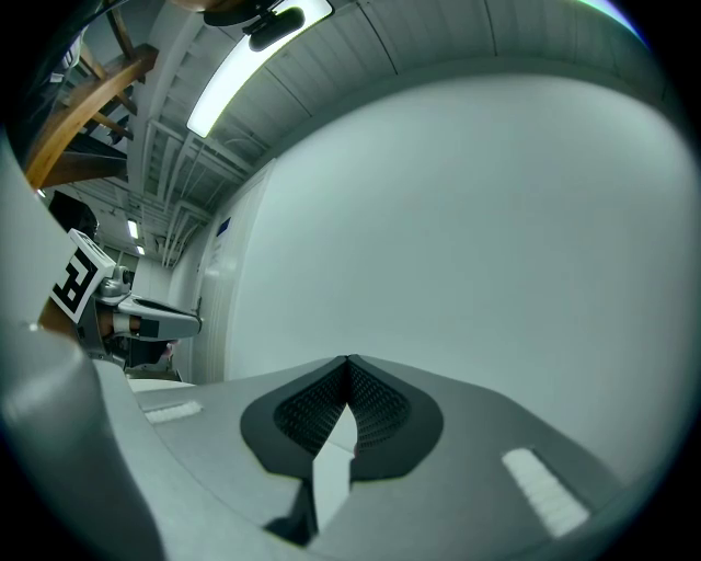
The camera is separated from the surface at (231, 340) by 65.3 centimetres.
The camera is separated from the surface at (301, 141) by 79.2 centimetres.
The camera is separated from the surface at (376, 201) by 42.4 centimetres.
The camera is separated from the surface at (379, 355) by 33.2 centimetres.
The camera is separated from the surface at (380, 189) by 42.7 centimetres.
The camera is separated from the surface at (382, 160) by 44.7 centimetres.
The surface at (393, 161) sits 42.7 centimetres from the camera.
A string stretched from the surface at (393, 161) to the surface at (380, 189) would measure 10.9 centimetres.
